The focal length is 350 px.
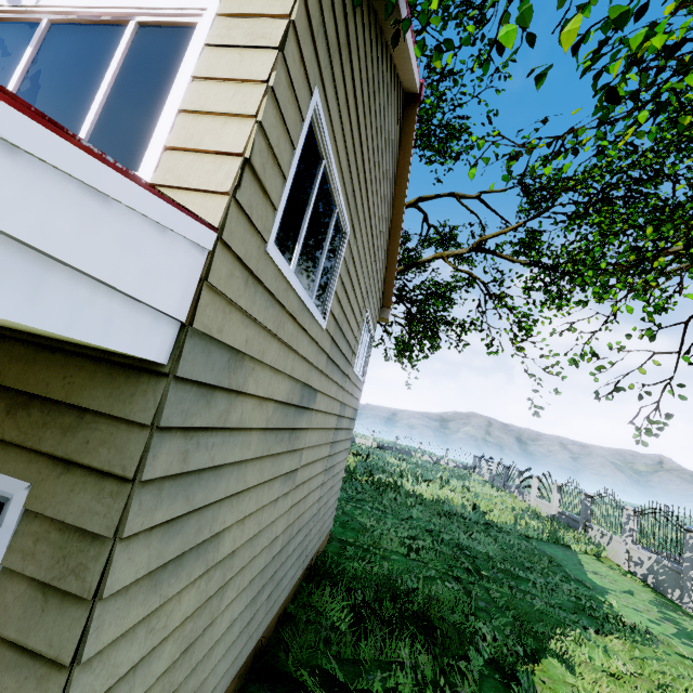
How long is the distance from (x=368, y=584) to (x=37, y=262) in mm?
7641

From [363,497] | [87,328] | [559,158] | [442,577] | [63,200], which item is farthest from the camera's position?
[363,497]

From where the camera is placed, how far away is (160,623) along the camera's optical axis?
2000 millimetres

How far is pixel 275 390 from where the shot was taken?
3059 millimetres

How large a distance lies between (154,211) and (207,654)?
3301mm

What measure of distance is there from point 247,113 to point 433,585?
914 cm

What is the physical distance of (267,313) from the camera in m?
2.60

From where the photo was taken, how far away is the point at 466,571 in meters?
9.05

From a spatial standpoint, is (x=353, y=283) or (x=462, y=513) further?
(x=462, y=513)

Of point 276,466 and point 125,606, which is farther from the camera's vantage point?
point 276,466

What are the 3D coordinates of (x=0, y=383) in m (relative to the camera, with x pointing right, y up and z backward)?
(-1.79, -0.19, -1.79)

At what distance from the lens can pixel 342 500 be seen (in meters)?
13.3

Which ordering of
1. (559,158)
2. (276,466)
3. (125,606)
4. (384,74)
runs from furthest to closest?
(559,158), (384,74), (276,466), (125,606)

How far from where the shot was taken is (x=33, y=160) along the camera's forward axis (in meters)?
0.96

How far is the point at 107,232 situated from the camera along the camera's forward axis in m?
1.22

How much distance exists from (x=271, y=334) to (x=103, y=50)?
2.22 metres

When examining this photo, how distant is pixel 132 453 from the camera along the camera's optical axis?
1.61 metres

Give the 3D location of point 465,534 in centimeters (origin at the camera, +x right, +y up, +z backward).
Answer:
(432, -685, -1262)

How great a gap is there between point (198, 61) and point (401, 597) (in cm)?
806

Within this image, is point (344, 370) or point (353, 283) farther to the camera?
point (344, 370)

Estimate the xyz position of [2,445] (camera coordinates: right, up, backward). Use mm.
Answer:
(-1709, -493, -1723)

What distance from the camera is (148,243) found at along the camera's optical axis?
1404 millimetres

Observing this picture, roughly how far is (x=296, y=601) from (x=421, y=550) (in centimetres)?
494
